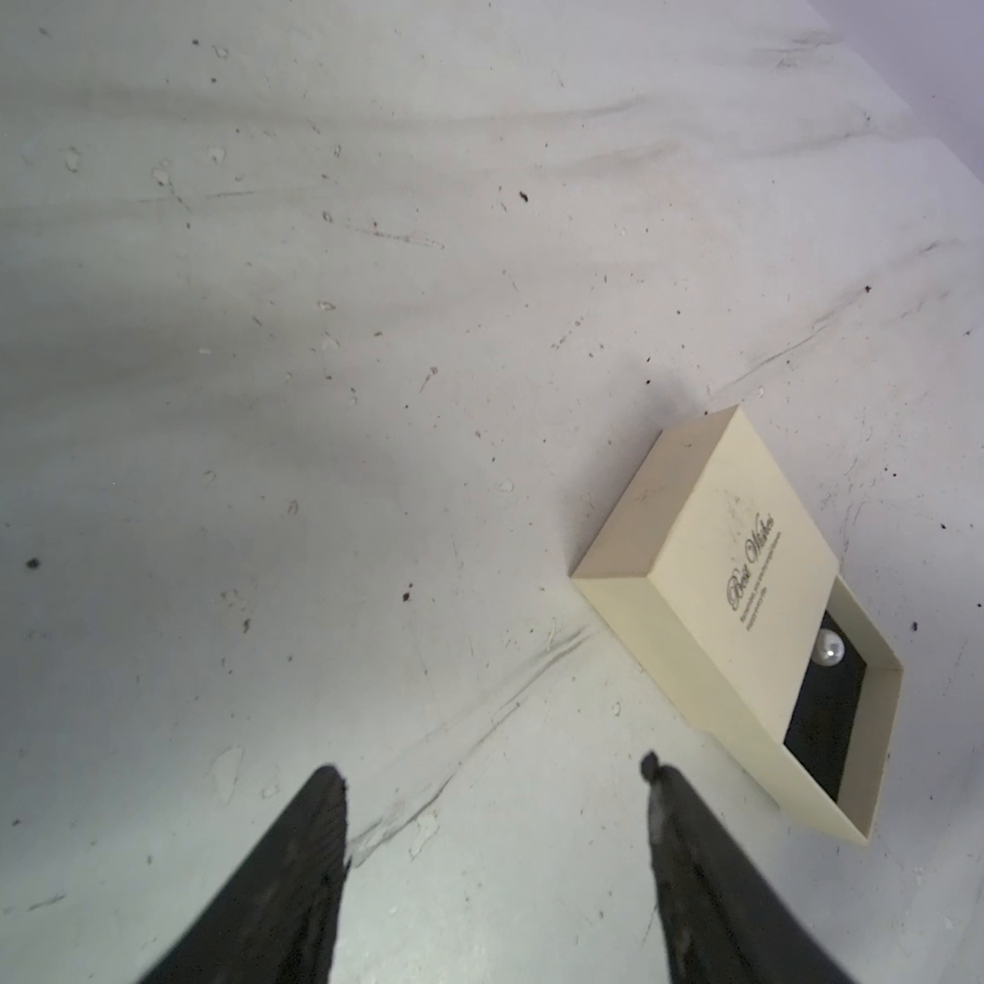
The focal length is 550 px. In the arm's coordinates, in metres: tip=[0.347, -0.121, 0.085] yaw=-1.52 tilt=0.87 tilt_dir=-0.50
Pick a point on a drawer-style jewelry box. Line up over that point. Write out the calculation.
Drawer-style jewelry box: pixel (717, 544)
Spot straight below the gripper: (375, 737)
Error right in the image: about 0.101 m
Error up in the image: about 0.052 m
Image right, in the arm's axes = (cos(yaw), sin(yaw)) = (cos(-1.52), sin(-1.52)) = (0.051, -0.999)
Image up, in the arm's axes = (-sin(yaw), cos(yaw)) = (0.999, 0.051)
Move = error right * image right + error up * image up = 0.101 * (0.051, -0.999) + 0.052 * (0.999, 0.051) = (0.057, -0.098) m
New position = tip + move = (0.347, -0.121) + (0.057, -0.098) = (0.404, -0.219) m
Distance to move = sqrt(0.057^2 + (-0.098)^2) = 0.113 m
Already lined up (within 0.02 m)? 0.113 >= 0.02, so no
